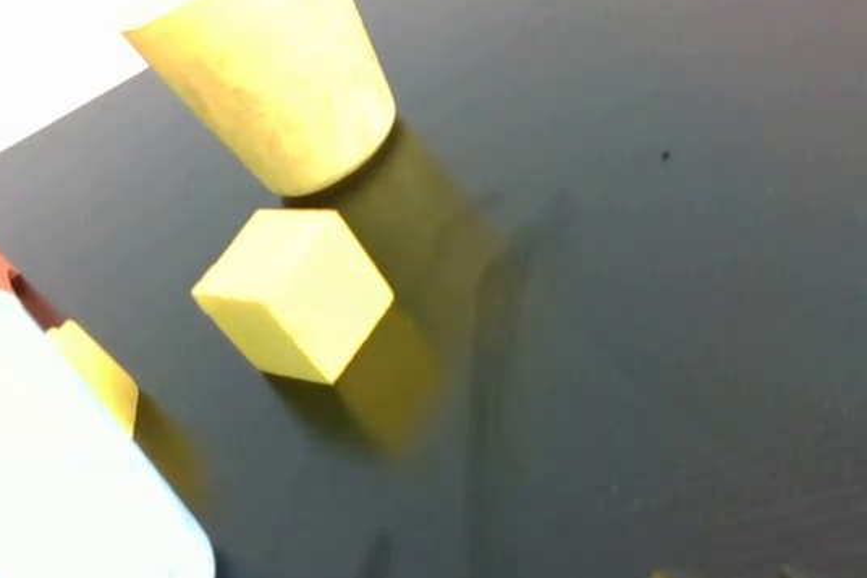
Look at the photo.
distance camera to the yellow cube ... 23 centimeters
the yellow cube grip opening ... 4 centimeters
